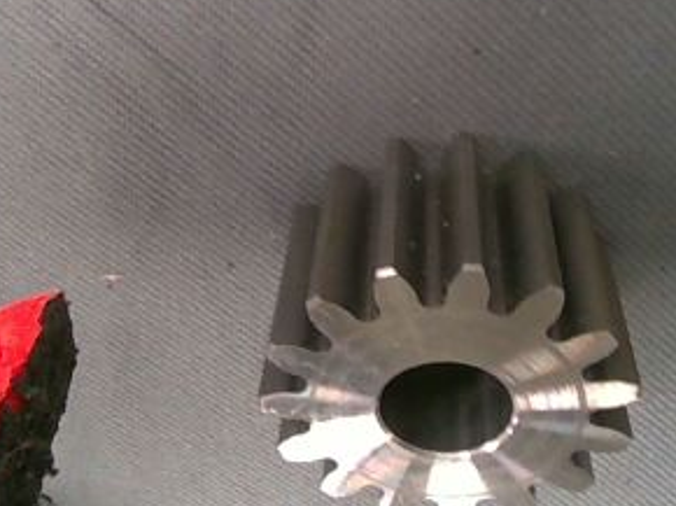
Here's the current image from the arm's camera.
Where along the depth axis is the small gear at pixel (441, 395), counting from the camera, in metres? 0.107 m.
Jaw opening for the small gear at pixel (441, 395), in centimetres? 3.9 cm.
